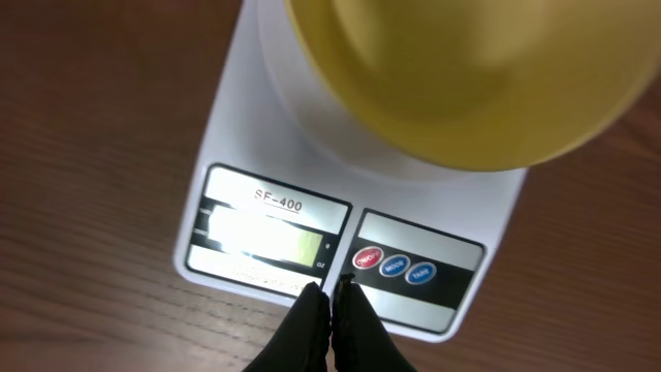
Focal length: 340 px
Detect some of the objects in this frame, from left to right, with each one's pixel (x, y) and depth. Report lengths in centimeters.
1. white digital kitchen scale: [268, 214], 15.6 cm
2. yellow bowl: [468, 85], 13.6 cm

